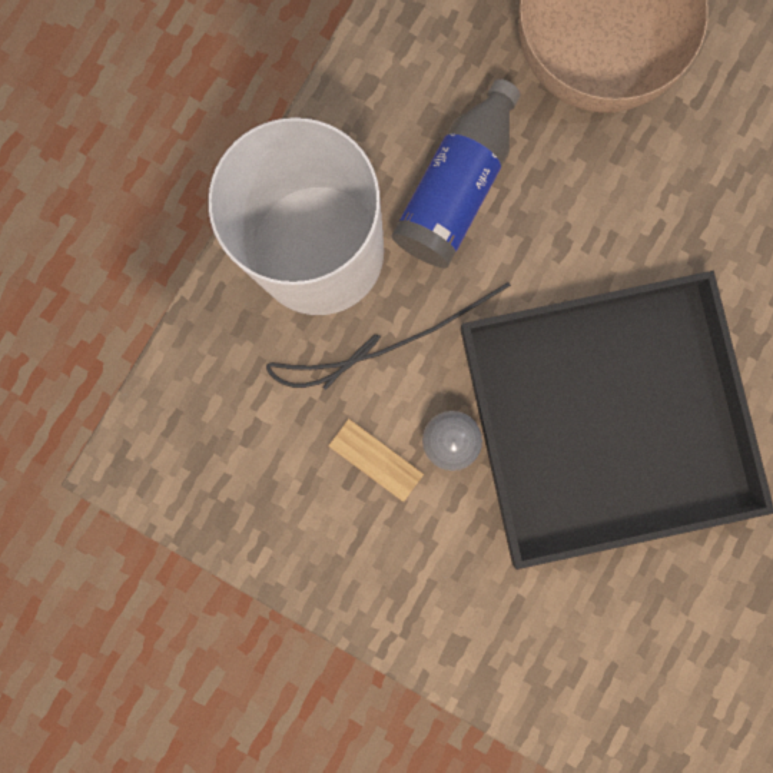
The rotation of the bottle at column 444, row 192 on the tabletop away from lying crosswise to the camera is 62°.
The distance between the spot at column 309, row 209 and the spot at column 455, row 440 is 0.277 meters.
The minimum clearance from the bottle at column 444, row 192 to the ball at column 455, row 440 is 0.140 meters.
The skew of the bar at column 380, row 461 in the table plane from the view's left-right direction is 37°.
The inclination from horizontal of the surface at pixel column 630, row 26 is 0°.
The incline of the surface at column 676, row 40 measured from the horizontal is 55°.
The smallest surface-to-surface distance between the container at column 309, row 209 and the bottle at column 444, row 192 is 0.008 meters.
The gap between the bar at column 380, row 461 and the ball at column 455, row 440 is 0.020 meters.
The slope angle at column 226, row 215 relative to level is 89°.
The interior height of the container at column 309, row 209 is 0.143 meters.
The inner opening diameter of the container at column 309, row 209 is 0.134 meters.
